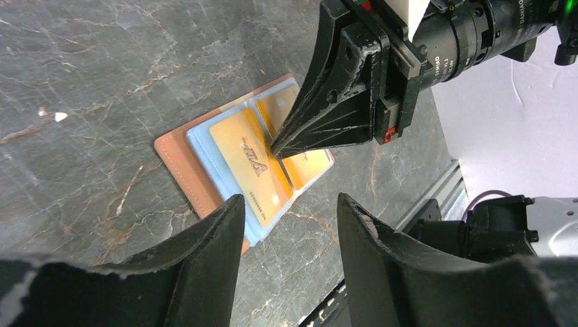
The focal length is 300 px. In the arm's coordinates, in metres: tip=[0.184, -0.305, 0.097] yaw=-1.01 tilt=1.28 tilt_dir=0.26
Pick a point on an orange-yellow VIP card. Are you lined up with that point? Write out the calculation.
Orange-yellow VIP card: pixel (237, 133)
Where the gripper would land if lowered vertically: (203, 215)
Error right in the picture ≈ 0.015 m
Error up in the picture ≈ 0.061 m
Picture right, in the arm's axes = (cos(yaw), sin(yaw)) = (cos(-1.01), sin(-1.01)) = (0.532, -0.847)
Picture up, in the arm's axes = (-sin(yaw), cos(yaw)) = (0.847, 0.532)
Move = error right × picture right + error up × picture up = 0.015 × (0.532, -0.847) + 0.061 × (0.847, 0.532) = (0.060, 0.020) m
Target = tip + move = (0.184, -0.305) + (0.060, 0.020) = (0.244, -0.285) m
Distance to move = √(0.060² + 0.020²) = 0.063 m
Lined up (within 0.02 m)? 0.063 ≥ 0.02, so no
